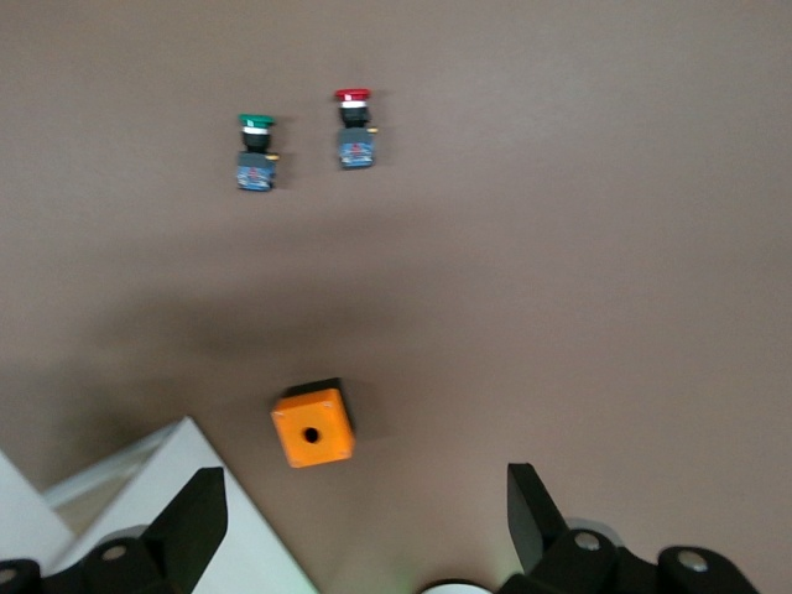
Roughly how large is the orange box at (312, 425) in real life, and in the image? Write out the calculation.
Physical size ≈ 9.7 cm
Edges: (302, 386), (322, 462)
Size in pixels = √((322 - 302)² + (462 - 386)²) = 79 px
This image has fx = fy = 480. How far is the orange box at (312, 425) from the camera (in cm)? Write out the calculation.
Depth = focal length · physical size / size in pixels = 480 · 9.7 / 79 = 58.9 cm
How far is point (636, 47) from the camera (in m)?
0.481
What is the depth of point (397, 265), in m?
0.560
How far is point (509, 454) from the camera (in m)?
0.625
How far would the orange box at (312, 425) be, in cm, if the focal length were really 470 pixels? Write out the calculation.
Depth = focal length · physical size / size in pixels = 470 · 9.7 / 79 = 57.7 cm
